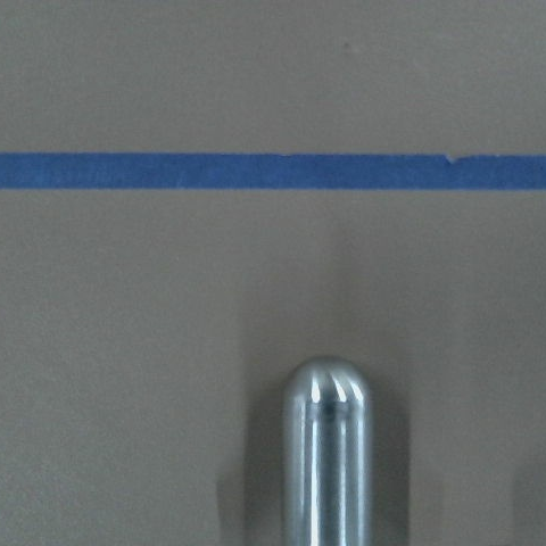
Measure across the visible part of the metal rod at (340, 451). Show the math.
Physical size ≈ 2.2 cm
Endpoints: (286, 451), (370, 451)
Size in the image = 370 - 286 = 84 px
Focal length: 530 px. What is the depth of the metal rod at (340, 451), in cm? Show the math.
Distance from the camera = focal length × physical size / size in the image = 530 × 2.2 / 84 = 13.9 cm
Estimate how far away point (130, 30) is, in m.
0.141
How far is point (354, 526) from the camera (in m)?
0.138
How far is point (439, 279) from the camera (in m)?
0.149
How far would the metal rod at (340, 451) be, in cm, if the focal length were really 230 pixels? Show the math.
Distance from the camera = focal length × physical size / size in the image = 230 × 2.2 / 84 = 6.0 cm
